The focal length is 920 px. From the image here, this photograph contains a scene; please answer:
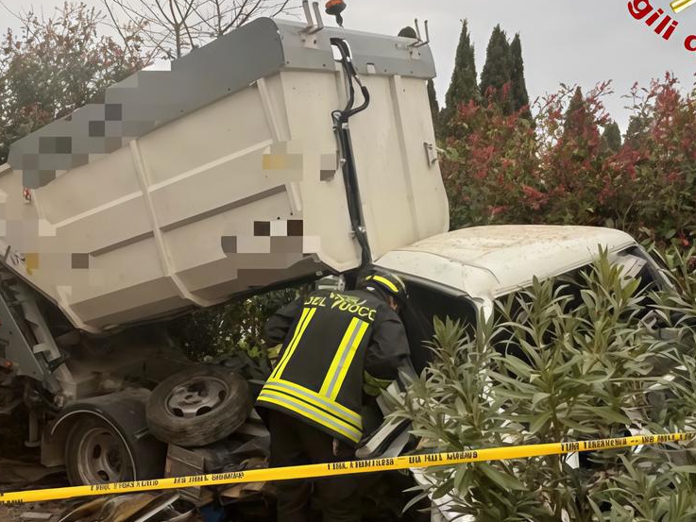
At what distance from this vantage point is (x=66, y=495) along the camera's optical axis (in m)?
4.00

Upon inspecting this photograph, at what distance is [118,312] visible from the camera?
5.81 meters

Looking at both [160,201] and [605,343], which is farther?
[160,201]

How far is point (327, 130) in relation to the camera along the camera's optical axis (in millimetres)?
4975

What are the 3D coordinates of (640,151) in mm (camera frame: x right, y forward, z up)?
(2118, 6763, 794)

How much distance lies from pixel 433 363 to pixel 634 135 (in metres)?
3.77

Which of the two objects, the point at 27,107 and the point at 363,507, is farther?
the point at 27,107

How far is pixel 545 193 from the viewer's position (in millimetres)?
7072

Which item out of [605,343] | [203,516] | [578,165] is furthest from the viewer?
[578,165]

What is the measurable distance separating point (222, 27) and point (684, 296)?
644 cm

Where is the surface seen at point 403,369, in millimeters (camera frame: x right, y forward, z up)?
(259, 4332, -507)

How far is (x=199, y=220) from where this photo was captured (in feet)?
17.0

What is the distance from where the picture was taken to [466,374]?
3236 millimetres

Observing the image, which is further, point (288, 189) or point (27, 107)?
point (27, 107)

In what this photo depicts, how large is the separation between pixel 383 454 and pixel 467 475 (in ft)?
4.45

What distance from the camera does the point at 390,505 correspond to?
4735 mm

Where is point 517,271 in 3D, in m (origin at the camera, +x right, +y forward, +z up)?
(0.84, 4.61, -0.05)

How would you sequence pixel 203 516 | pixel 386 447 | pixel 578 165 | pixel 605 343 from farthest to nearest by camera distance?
1. pixel 578 165
2. pixel 203 516
3. pixel 386 447
4. pixel 605 343

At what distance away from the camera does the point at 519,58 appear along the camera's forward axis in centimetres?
2145

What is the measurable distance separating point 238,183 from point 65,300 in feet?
5.58

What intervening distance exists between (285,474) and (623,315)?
5.92ft

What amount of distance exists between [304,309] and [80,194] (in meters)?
1.91

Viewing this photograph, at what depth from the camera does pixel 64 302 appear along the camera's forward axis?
5907mm
